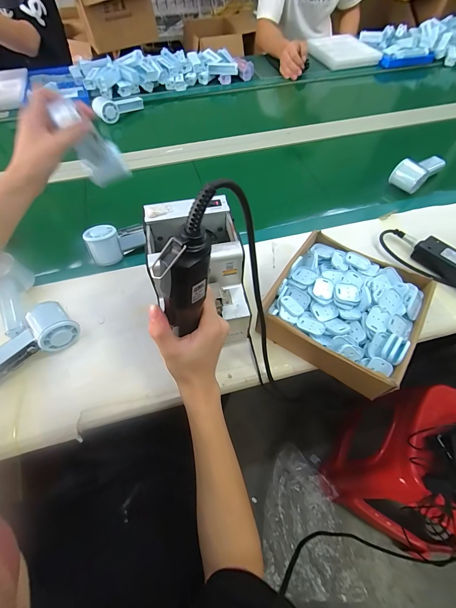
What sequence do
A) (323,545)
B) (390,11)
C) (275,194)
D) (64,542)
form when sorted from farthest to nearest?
(390,11), (323,545), (275,194), (64,542)

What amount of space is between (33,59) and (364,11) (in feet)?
4.596

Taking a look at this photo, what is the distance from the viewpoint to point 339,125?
2.593 feet

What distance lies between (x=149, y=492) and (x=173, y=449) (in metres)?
0.069

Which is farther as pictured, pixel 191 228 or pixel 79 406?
pixel 79 406

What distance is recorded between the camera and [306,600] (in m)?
0.780

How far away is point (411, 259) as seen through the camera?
0.521 meters

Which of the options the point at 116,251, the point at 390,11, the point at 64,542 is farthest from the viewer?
the point at 390,11

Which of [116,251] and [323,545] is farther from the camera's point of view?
[323,545]

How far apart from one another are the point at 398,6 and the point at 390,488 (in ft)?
6.098

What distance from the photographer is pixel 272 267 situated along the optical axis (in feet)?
1.740

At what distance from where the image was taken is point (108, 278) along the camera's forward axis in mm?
523

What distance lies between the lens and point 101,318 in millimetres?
494

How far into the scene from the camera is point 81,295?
1.665ft

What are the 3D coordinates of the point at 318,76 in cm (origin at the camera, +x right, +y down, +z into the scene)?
(31.6, -79.2, 98.2)

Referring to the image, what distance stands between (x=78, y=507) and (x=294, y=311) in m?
0.424

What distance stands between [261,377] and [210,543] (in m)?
0.204

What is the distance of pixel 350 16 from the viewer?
123.4cm

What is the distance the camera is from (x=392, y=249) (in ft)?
1.771

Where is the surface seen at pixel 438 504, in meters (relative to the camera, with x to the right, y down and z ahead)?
(0.408, 0.389, 0.548)

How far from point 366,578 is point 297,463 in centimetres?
32.5

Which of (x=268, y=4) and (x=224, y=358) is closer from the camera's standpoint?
(x=224, y=358)

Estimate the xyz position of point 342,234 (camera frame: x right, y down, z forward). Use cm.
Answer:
(23.0, -14.0, 57.0)
